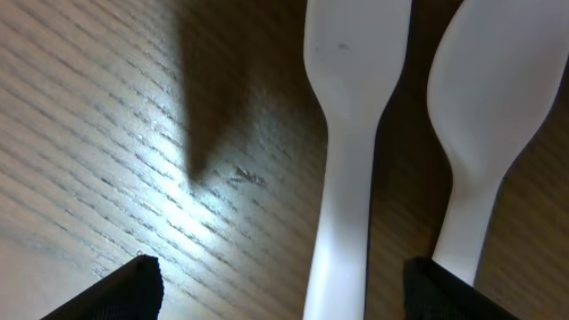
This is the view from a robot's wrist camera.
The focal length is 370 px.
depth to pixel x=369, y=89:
102 millimeters
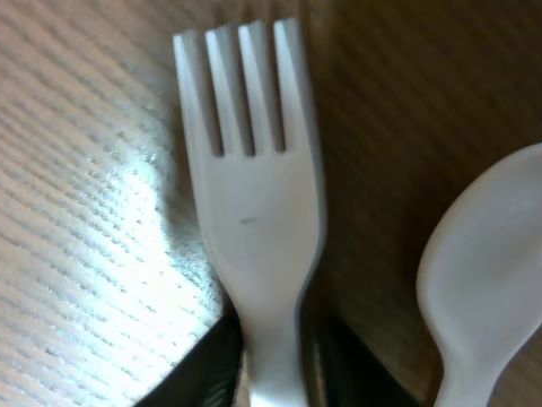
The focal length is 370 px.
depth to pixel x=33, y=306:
94 millimeters
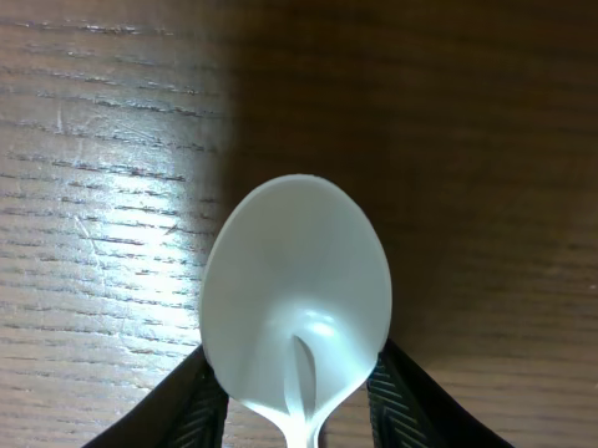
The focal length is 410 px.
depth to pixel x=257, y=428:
109 millimeters
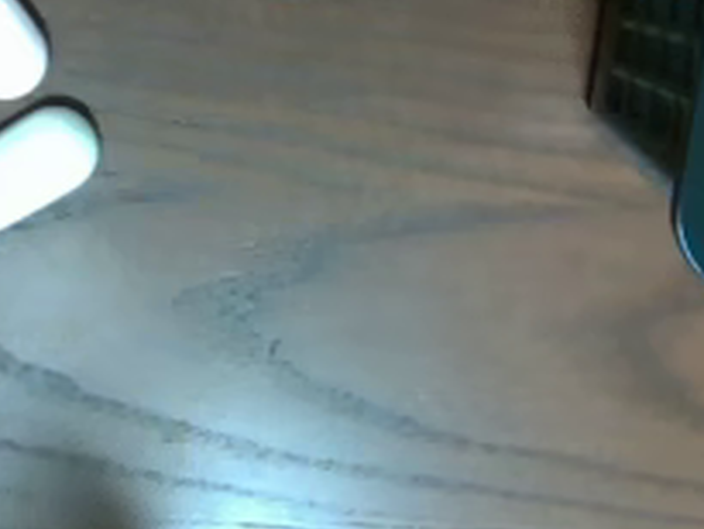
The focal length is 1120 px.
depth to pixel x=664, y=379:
335 millimeters
